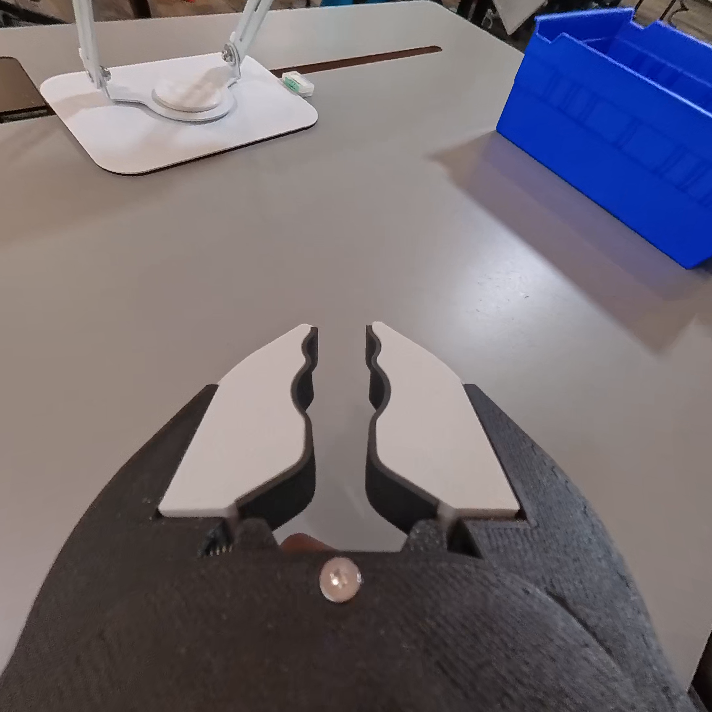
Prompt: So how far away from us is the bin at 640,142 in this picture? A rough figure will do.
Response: Approximately 0.32 m

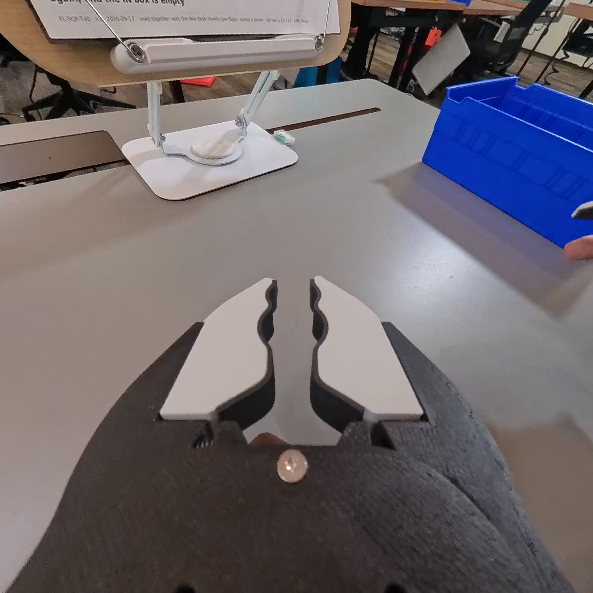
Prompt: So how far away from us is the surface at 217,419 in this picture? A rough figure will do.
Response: Approximately 0.06 m

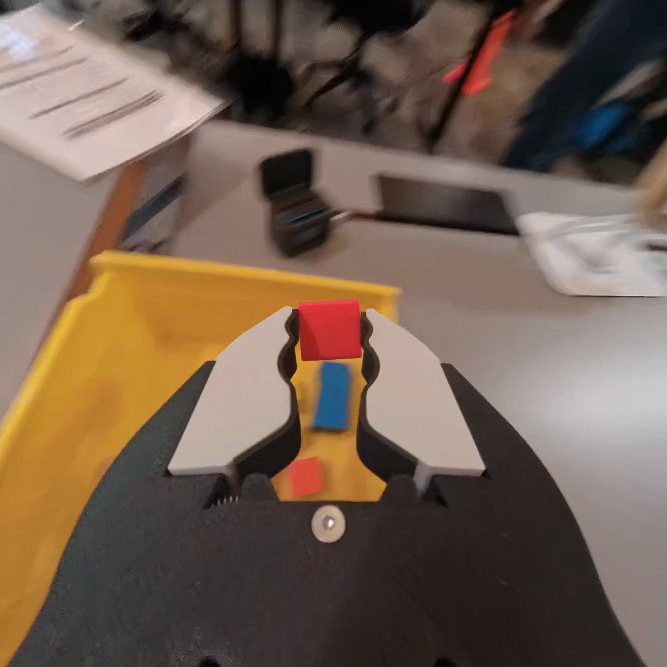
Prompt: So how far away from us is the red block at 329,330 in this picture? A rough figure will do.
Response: Approximately 0.14 m

